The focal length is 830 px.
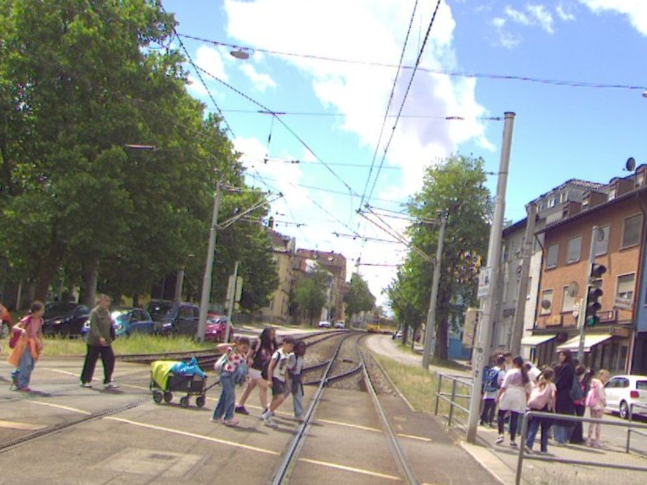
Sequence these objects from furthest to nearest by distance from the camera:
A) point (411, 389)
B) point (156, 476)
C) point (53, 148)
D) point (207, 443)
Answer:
1. point (53, 148)
2. point (411, 389)
3. point (207, 443)
4. point (156, 476)

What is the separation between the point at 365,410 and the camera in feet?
58.0

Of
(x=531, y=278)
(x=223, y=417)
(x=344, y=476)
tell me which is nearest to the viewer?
(x=344, y=476)

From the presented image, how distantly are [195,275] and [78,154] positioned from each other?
32553 millimetres

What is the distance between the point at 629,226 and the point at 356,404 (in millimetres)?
25554

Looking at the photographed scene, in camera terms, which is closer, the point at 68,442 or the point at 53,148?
the point at 68,442

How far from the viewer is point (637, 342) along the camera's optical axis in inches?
1431

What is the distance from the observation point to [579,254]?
151 feet

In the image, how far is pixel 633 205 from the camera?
3936cm

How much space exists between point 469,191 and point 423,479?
51736 mm

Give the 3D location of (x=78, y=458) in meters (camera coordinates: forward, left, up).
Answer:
(8.84, 2.50, -2.16)

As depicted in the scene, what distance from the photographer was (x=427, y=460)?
36.3 ft

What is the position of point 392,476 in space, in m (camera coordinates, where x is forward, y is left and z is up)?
(9.55, -0.81, -2.63)

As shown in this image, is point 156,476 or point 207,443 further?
point 207,443

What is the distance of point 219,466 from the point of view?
9.07 m

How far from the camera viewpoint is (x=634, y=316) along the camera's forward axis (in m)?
36.9

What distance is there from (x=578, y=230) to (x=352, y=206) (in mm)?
19100

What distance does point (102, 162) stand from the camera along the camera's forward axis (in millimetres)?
38542

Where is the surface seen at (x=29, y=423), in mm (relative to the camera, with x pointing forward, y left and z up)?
(10820, 3613, -2201)

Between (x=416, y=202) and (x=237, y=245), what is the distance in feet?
56.8

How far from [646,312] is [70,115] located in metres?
27.4

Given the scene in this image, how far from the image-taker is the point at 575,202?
49695mm
